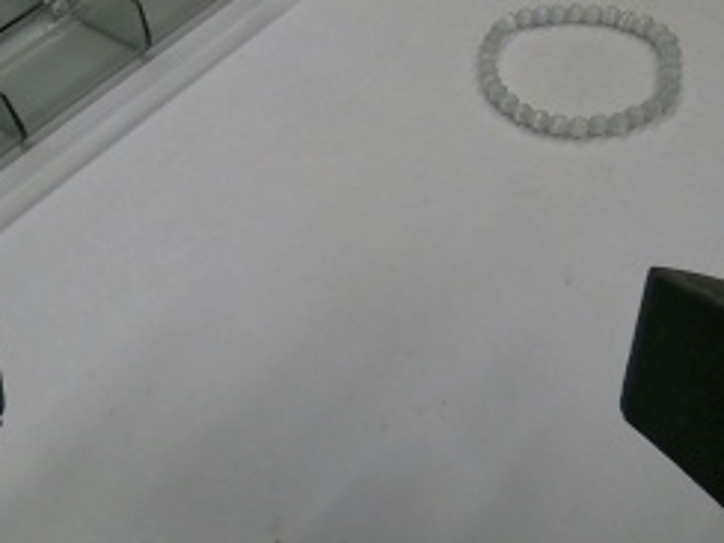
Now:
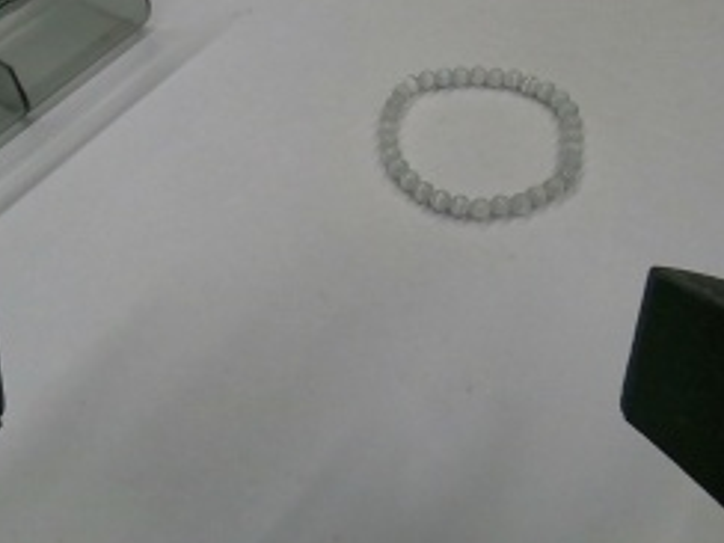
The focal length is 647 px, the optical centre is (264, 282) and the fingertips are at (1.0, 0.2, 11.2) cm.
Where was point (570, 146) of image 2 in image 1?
[669, 71]
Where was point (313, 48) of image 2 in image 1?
out of view
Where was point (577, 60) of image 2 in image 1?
out of view
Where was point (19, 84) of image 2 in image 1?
[144, 20]
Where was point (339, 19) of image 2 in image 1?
out of view
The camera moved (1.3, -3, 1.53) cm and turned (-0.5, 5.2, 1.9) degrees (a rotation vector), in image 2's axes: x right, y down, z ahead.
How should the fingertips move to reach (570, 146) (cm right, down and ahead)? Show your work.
Same point in image 1: (669, 71)
Lens distortion: small
With the camera's turn undone = (669, 71) rotated by (0.5, -5.2, -1.9) degrees = (586, 64)
Shift in y = 64 - 146 = -82 px
Pixels from centre = 64 - 282 = -218 px
Depth = (focal length × move down - pixels from centre × move ahead) / shift = (647 × (-3) - (-218) × 1.53) / (-82) = (-1941 - (-333.54)) / (-82) = -1607.46 / (-82) = 19.6 cm
Right of the camera = (x - centre x) × depth / focal length = (570 - 264) × 19.6 / 647 = 9.3 cm
Down from the camera = (y - centre y) × depth / focal length = (146 - 282) × 19.6 / 647 = -4.1 cm
From the fingertips = (right, down, depth) - fingertips = (9.3, -4.1, 19.6) - (1.0, 0.2, 11.2) = (8.3, -4.3, 8.4) cm
Would closing now pinch that exact spot? no
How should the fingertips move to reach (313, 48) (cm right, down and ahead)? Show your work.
Same point in image 1: out of view, so can't triangulate
Estimated depth ≈ 23.5 cm
Right of the camera = (x - centre x) × depth / focal length = (313 - 264) × 23.5 / 647 = 1.8 cm
Down from the camera = (y - centre y) × depth / focal length = (48 - 282) × 23.5 / 647 = -8.5 cm
From the fingertips = (right, down, depth) - fingertips = (1.8, -8.5, 23.5) - (1.0, 0.2, 11.2) = (0.8, -8.7, 12.3) cm
Would closing now pinch that exact spot? no
